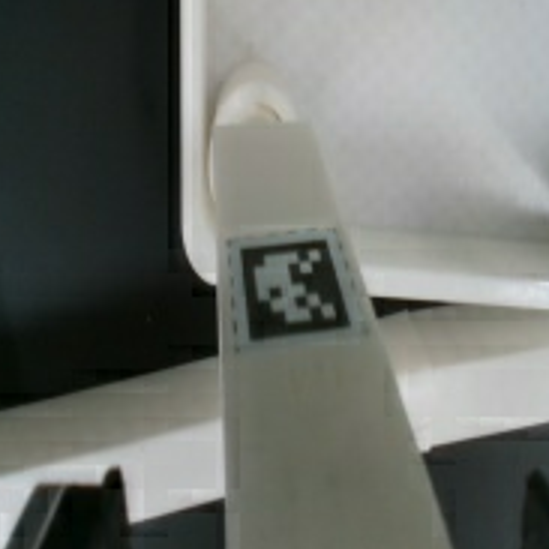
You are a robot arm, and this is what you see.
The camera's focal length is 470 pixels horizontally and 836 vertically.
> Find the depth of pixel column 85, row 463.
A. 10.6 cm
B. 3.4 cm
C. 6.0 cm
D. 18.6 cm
D
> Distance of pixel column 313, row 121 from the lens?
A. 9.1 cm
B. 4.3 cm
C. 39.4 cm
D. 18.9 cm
D
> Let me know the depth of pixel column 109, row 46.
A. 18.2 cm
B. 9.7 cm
A
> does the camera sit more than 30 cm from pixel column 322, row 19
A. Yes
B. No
B
